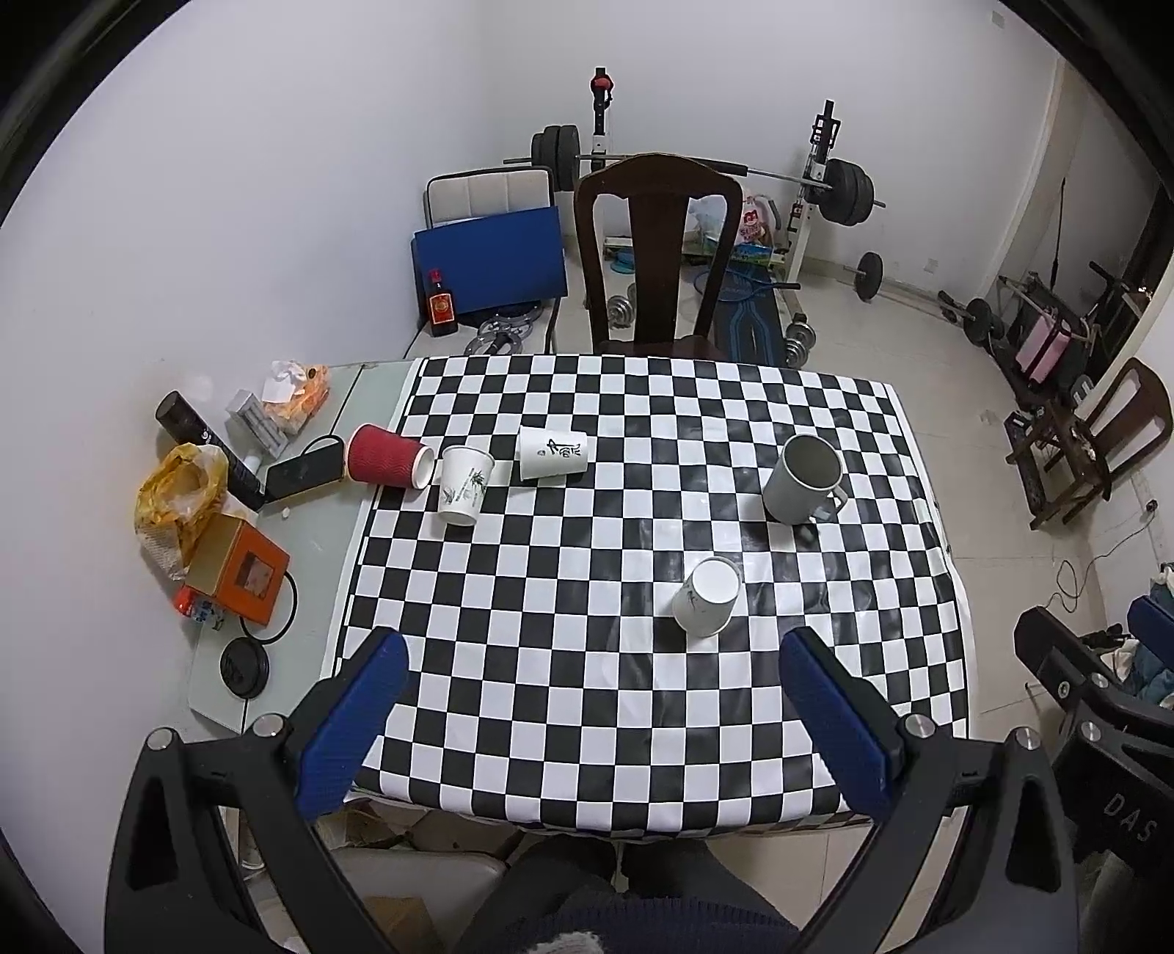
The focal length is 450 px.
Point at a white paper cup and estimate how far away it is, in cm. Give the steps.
Position in the image: (467, 468)
Opposite edges: (452, 524), (471, 447)
Apparent size = √((471 − 452)² + (524 − 447)²) = 79 px
Actual size ≈ 9.8 cm
Distance = focal length × actual size ÷ apparent size = 450 × 9.8 ÷ 79 = 55.8 cm
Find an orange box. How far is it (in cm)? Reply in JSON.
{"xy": [238, 568], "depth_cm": 43.7}
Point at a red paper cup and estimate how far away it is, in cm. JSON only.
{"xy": [385, 459], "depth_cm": 54.9}
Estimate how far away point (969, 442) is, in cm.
150.2
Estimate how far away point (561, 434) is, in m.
0.566
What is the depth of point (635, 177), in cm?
85.4
